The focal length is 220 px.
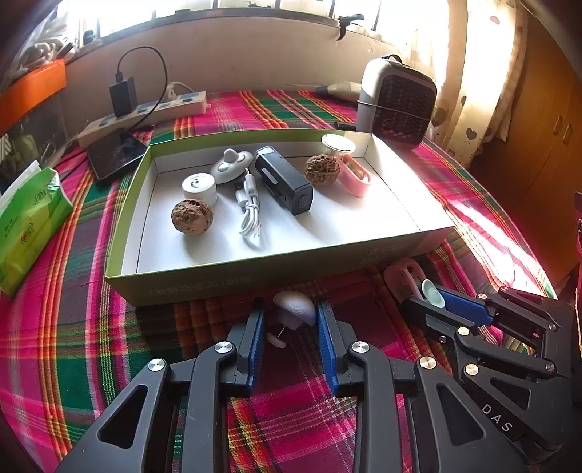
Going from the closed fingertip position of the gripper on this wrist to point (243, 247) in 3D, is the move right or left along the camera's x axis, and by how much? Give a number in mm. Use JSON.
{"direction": "left", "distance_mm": 32}

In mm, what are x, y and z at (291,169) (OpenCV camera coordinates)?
(0, -61, 168)

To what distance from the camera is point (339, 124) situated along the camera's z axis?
30.4 centimetres

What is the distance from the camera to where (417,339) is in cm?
12.5

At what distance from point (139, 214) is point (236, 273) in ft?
0.331

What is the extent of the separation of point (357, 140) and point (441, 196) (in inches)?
5.06

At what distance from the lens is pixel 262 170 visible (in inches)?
6.91

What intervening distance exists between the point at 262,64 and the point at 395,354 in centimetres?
57.9

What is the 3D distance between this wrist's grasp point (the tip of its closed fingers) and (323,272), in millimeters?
29

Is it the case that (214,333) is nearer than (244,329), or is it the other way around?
(244,329)

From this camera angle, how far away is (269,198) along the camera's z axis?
7.23 inches

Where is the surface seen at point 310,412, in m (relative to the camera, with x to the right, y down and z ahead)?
(0.011, 0.087, 0.095)

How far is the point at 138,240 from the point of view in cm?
13.6

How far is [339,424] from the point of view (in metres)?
0.091

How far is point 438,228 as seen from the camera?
138 millimetres

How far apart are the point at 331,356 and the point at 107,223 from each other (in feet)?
0.672

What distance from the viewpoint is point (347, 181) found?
19.9 centimetres

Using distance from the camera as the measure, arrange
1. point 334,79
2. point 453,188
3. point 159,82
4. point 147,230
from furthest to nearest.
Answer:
point 334,79, point 159,82, point 453,188, point 147,230

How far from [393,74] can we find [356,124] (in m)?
0.096

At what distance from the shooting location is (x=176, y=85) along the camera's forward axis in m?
0.317

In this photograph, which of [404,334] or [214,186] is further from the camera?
[214,186]

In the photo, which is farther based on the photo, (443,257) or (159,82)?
(159,82)

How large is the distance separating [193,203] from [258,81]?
464 millimetres

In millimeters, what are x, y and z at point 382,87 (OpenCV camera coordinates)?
(116, -203, 213)

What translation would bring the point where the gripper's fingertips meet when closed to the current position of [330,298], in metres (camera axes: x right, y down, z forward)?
(0.025, -0.002, 0.007)

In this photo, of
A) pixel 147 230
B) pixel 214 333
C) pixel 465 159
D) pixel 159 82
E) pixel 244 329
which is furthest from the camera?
pixel 465 159

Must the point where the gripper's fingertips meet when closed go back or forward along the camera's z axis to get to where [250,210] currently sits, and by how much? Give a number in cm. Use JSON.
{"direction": "forward", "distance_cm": 3.5}
